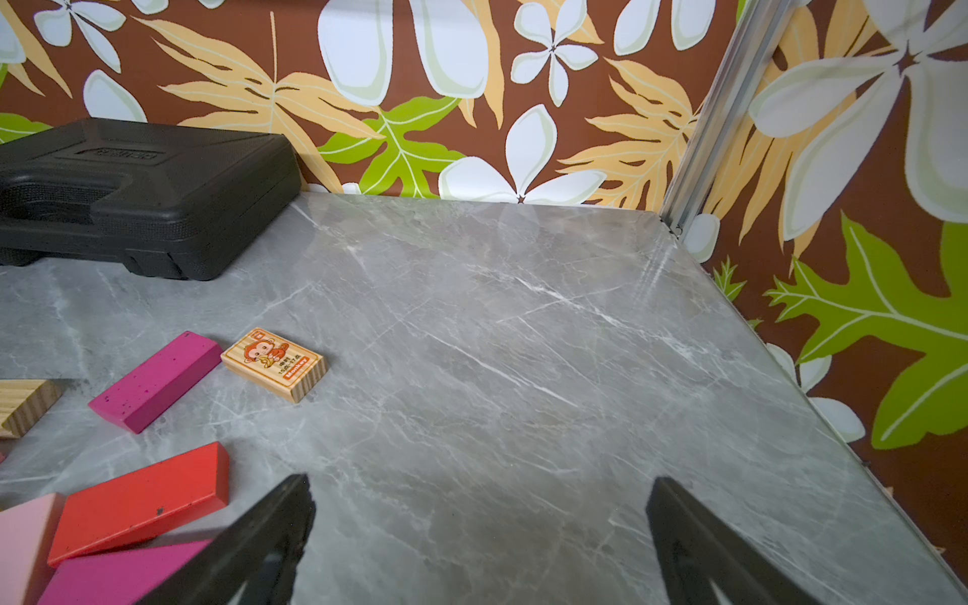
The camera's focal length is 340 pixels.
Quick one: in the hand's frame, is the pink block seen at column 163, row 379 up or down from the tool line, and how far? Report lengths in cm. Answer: down by 4.5
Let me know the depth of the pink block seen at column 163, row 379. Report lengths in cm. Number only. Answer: 20.8
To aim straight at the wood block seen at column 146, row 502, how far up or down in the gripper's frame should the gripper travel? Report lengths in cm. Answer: down by 6.3
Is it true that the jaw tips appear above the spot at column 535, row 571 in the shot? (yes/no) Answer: Yes.
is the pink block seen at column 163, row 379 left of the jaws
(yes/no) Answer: Yes.
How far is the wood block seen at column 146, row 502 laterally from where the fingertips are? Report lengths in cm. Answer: left by 15.9
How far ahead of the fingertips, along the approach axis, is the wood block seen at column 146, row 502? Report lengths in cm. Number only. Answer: 4.0
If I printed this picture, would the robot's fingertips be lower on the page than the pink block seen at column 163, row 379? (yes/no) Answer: Yes.
